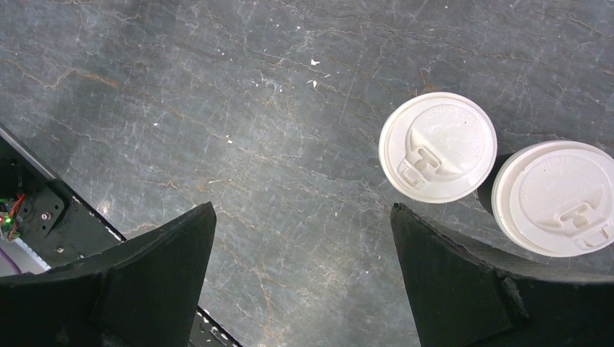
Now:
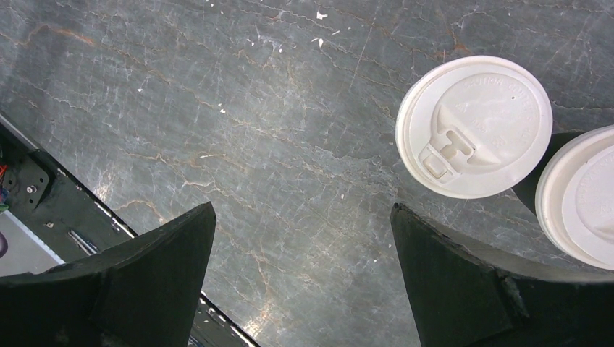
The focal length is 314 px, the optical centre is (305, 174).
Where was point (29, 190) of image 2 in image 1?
[43, 217]
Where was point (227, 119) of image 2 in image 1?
[234, 148]
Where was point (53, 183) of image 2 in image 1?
[67, 210]
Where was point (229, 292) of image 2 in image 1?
[231, 309]
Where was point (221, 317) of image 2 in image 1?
[223, 336]
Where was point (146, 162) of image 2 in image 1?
[158, 188]
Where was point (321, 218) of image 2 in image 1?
[317, 234]
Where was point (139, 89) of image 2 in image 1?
[155, 123]
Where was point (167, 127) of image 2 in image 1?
[179, 156]
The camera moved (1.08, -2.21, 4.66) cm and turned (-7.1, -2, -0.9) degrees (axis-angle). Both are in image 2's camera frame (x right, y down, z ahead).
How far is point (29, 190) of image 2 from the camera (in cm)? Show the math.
In image 1: (43, 217)
Lens distortion: small
Without the rotation = (43, 217) rotated by (7.1, 2, 0.9) degrees = (63, 173)
Parallax in x = 63 - 29 = 34 px
Pixels from centre = 63 - 305 = -242 px
Depth = (focal length × move right - pixels from centre × move ahead) / parallax = (314 × 1.08 - (-242) × 4.66) / 34 = (339.12 - (-1127.72)) / 34 = 1466.84 / 34 = 43.1 cm
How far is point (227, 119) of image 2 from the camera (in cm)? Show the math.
In image 1: (234, 148)
Lens distortion: small
Without the rotation = (234, 148) rotated by (7.1, 2, 0.9) degrees = (245, 107)
Parallax in x = 245 - 227 = 18 px
Pixels from centre = 245 - 305 = -60 px
Depth = (focal length × move right - pixels from centre × move ahead) / parallax = (314 × 1.08 - (-60) × 4.66) / 18 = (339.12 - (-279.6)) / 18 = 618.72 / 18 = 34.4 cm
